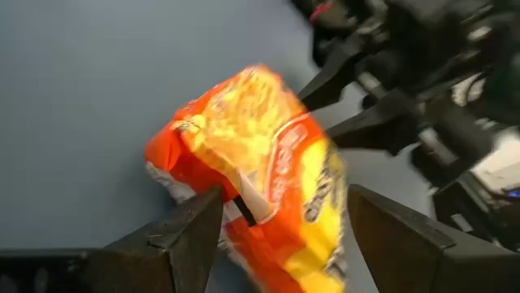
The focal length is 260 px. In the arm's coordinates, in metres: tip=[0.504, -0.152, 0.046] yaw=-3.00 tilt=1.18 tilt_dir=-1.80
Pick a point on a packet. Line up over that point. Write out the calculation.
Packet: at (242, 142)
Where the gripper would land: (277, 199)
Gap right in the image ≈ -0.019 m
Gap up in the image ≈ 0.023 m
Image right, in the arm's axes = (cos(yaw), sin(yaw)) = (cos(-3.00), sin(-3.00)) = (-0.990, -0.141)
Image up, in the arm's axes = (-sin(yaw), cos(yaw)) = (0.141, -0.990)
Move = gap right × image right + gap up × image up = -0.019 × (-0.990, -0.141) + 0.023 × (0.141, -0.990) = (0.022, -0.020) m
Target = tip + move = (0.504, -0.152) + (0.022, -0.020) = (0.526, -0.172) m
Length of the move = √(0.022² + (-0.020)²) = 0.030 m
Lined up to begin with (within 0.02 m)? 0.030 ≥ 0.02, so no
